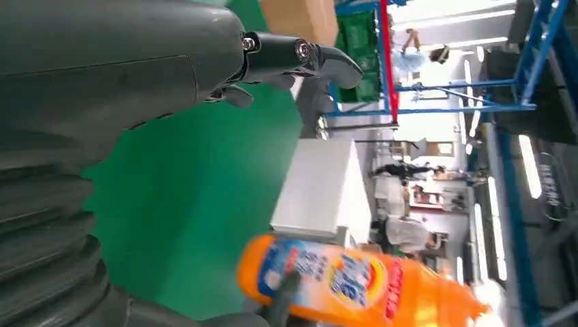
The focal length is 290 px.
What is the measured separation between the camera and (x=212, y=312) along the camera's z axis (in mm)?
470

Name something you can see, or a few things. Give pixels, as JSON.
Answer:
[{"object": "held bottle", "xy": [355, 282]}]
